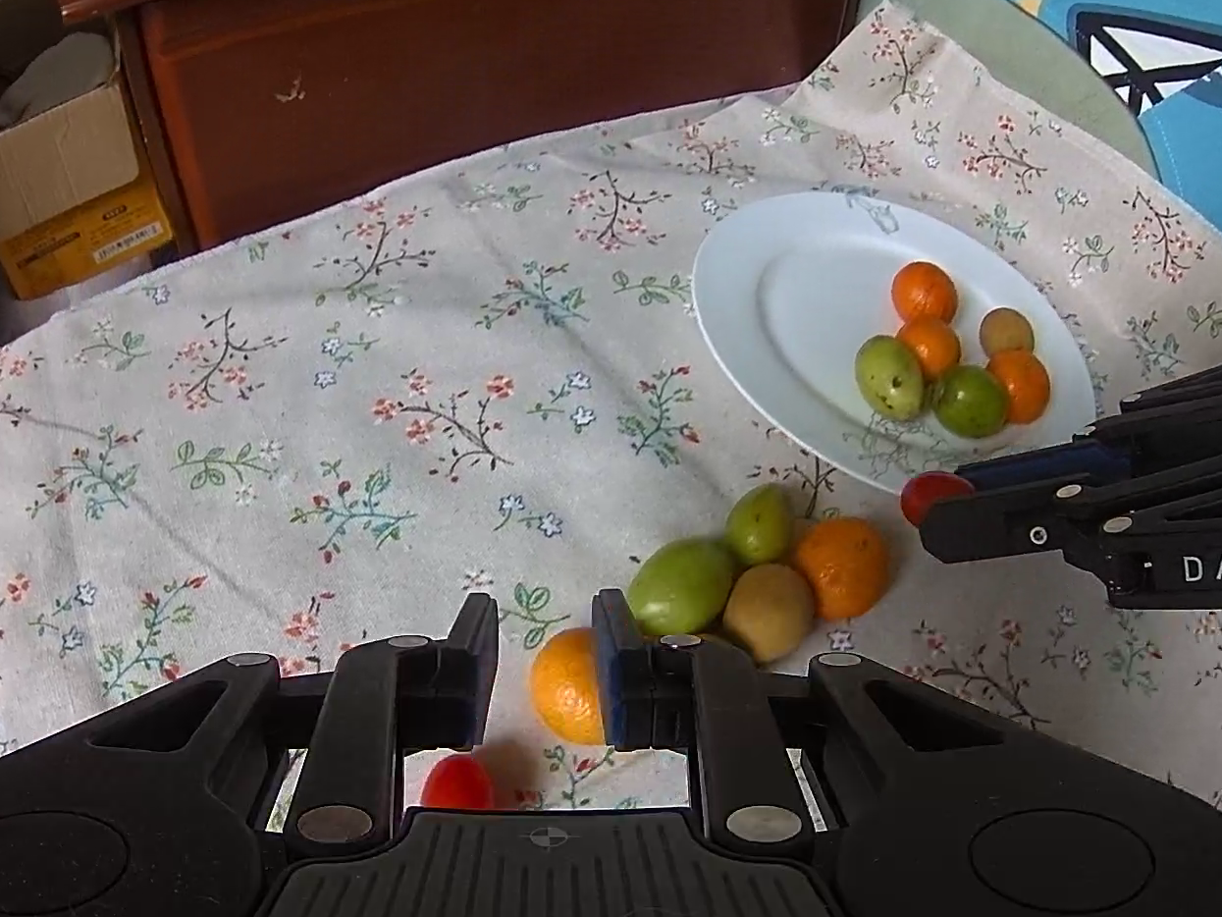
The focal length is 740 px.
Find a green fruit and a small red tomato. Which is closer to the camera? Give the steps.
Green fruit: at (677, 590), depth ≈ 20.9 cm
Small red tomato: at (459, 785), depth ≈ 17.0 cm
Compare the depths: 17.0 < 20.9
Closer: small red tomato
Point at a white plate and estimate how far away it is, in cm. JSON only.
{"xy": [792, 276], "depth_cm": 33.2}
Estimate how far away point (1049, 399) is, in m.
0.28
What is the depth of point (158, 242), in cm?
45.9
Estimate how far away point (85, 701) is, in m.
0.19
